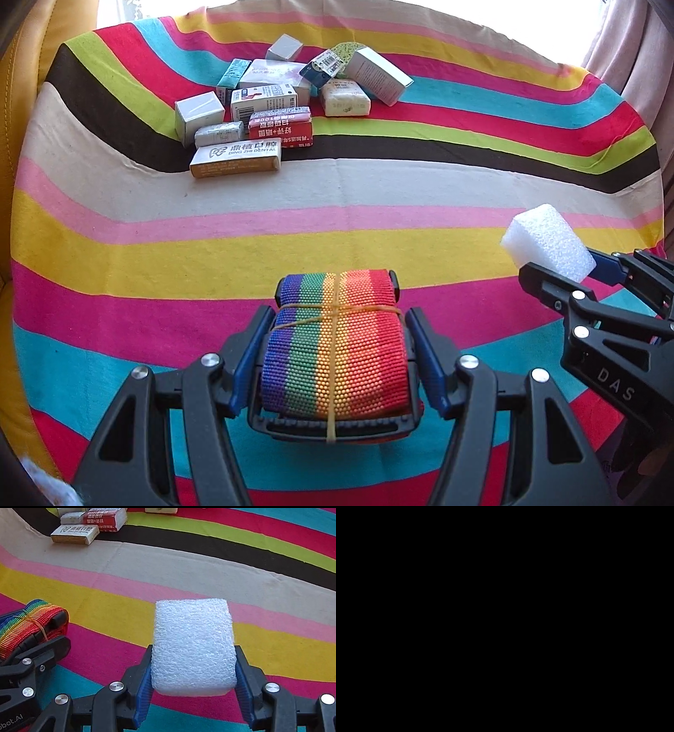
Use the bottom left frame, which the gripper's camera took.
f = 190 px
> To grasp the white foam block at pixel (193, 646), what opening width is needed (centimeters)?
4.1 centimeters.
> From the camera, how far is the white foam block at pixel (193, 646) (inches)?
3.6 inches.
